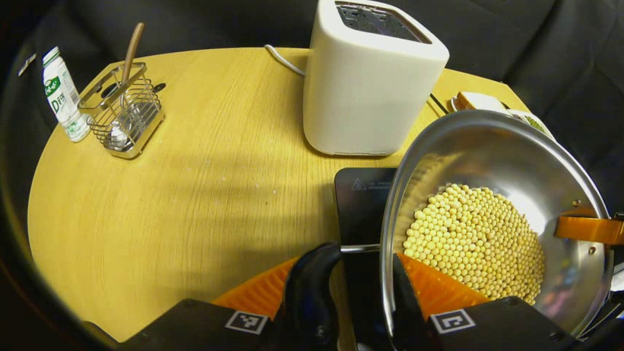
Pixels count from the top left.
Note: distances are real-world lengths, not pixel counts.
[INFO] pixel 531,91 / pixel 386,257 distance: 1.015 m.
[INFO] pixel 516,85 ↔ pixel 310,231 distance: 0.996 m.
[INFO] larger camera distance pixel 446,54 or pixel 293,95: Pixel 293,95.
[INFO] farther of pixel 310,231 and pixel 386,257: Pixel 310,231.
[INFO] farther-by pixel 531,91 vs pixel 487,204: 0.372 m.
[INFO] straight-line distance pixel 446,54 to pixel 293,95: 0.247 m.
